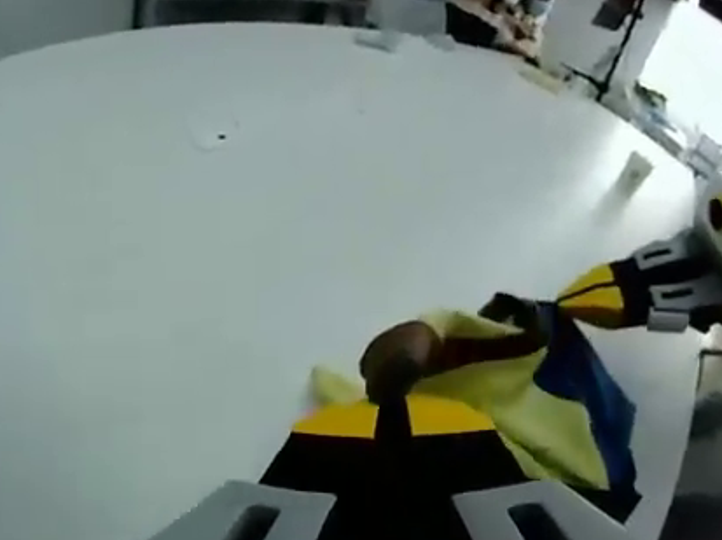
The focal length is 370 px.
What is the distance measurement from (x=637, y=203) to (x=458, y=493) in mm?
815

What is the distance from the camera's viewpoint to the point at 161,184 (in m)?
0.315

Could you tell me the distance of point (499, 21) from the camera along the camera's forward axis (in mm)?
1411

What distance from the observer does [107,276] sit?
234 mm

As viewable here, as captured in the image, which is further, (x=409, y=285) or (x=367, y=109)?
(x=367, y=109)

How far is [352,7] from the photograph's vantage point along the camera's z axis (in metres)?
2.279

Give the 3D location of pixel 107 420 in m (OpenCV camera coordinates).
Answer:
(-0.153, 0.094, 0.171)

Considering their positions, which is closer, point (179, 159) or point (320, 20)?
point (179, 159)

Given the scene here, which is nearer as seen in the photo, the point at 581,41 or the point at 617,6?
the point at 617,6

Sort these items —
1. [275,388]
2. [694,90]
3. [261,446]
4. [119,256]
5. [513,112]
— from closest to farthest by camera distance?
[261,446]
[275,388]
[119,256]
[513,112]
[694,90]

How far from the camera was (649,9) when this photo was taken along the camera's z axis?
10.005ft

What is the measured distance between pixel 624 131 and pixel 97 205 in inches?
67.60

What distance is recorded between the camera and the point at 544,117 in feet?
2.764

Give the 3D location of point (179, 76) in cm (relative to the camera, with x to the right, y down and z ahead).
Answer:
(-30.3, -29.8, 48.8)

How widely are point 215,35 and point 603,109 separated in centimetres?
176.7

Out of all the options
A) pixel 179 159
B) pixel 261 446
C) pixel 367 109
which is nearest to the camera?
pixel 261 446

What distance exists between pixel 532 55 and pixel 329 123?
199.3 cm

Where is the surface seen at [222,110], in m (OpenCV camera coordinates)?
(-0.188, -0.203, 0.436)

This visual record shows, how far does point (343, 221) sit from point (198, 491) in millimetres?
260

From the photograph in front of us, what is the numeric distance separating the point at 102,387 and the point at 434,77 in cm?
88.5

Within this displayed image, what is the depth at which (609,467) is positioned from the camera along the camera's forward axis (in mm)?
175

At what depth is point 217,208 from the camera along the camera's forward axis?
0.314m

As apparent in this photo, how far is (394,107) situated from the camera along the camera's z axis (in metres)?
0.580
